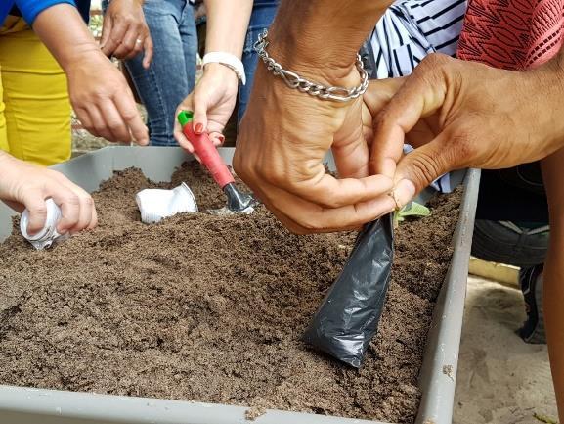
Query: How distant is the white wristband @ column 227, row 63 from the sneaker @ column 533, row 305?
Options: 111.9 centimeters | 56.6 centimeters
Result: 56.6 centimeters
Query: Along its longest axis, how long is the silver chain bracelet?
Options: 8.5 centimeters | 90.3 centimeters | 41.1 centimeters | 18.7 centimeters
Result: 8.5 centimeters
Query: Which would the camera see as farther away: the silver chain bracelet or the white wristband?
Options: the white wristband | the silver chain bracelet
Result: the white wristband
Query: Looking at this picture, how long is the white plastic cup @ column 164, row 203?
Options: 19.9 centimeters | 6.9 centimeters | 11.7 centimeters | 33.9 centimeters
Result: 6.9 centimeters
